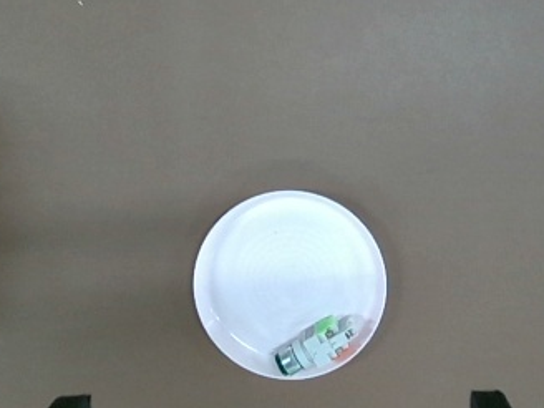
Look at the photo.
**i need the depth for the pink plate at (x=262, y=269)
Use millimetres. No need to be exact. Return JSON.**
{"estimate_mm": 636}

**How far away from the viewer does the point at (x=513, y=365) sit in millimetres? No need to be exact. Return JSON.**
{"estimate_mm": 628}

**Guess how far the point at (x=88, y=276) is from the lens. Use millimetres. No need to be exact. Return JSON.**
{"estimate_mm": 657}

**What distance separates the point at (x=498, y=12) from the camera in millimetres? No need to be exact. Return JSON.**
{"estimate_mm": 582}

**What's the straight distance from the point at (x=88, y=276) over to the pink plate at (x=262, y=269) in millimetres? No need to be exact. Return JSON.**
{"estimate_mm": 174}

